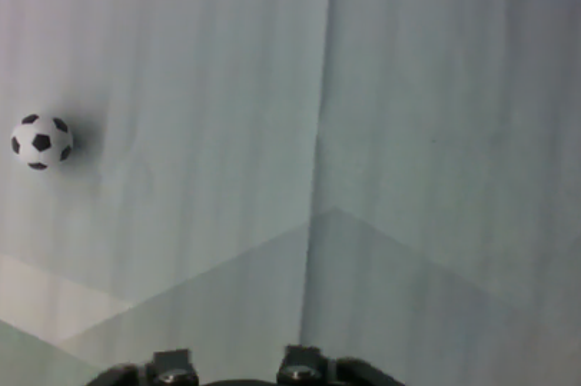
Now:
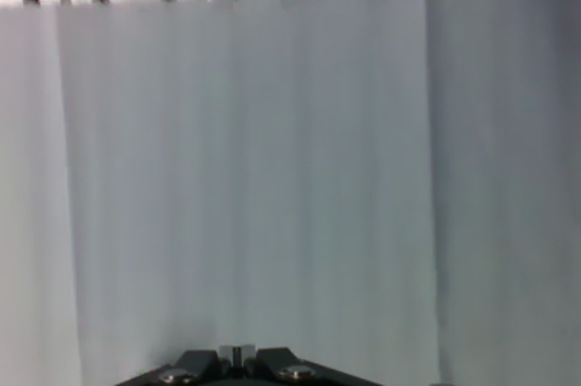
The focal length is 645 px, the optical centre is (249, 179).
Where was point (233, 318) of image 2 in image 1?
[130, 91]
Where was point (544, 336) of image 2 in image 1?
[417, 145]
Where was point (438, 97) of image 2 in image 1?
out of view
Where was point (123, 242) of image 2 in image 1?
[32, 4]
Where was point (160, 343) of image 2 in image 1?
[58, 106]
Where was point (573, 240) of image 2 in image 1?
[454, 58]
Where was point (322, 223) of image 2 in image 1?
[224, 12]
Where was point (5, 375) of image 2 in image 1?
out of view
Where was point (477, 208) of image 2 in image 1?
[369, 16]
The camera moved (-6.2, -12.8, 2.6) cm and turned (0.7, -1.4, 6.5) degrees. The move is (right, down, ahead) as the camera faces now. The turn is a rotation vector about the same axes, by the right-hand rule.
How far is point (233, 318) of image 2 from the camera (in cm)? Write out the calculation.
In image 1: (130, 91)
Lens distortion: small
Corrected for the turn = (130, 91) rotated by (-0.7, 1.4, -6.5) degrees = (138, 112)
Parallax in y = 112 - 318 = -206 px
Pixels from centre = 112 - 179 = -67 px
Depth = (focal length · move down - pixels from centre · move ahead) / parallax = (645 · (-12.8) - (-67) · 2.6) / (-206) = (-8256 - (-174.2)) / (-206) = -8081.8 / (-206) = 39.2 cm
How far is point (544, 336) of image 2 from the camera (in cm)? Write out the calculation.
In image 1: (417, 145)
Lens distortion: small
Corrected for the turn = (417, 145) rotated by (-0.7, 1.4, -6.5) degrees = (429, 133)
Parallax in y = 133 - 336 = -203 px
Pixels from centre = 133 - 179 = -46 px
Depth = (focal length · move down - pixels from centre · move ahead) / parallax = (645 · (-12.8) - (-46) · 2.6) / (-203) = (-8256 - (-119.6)) / (-203) = -8136.4 / (-203) = 40.1 cm
